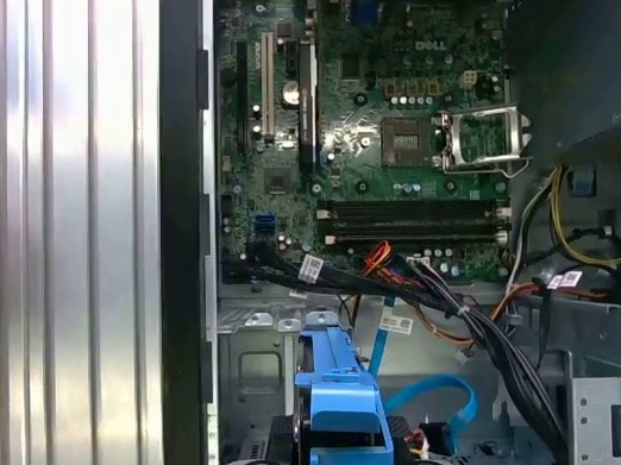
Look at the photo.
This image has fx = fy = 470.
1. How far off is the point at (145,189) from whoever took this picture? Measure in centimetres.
Looks like 41.8 cm.
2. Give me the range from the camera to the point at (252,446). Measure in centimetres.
Around 38.2 cm.
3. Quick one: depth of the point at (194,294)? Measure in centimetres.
The depth is 23.8 cm.
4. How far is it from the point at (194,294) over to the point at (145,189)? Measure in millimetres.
I get 212 mm.
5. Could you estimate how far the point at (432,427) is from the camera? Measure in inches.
It's roughly 8.7 in from the lens.
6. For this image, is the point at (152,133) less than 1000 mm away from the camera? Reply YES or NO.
YES.
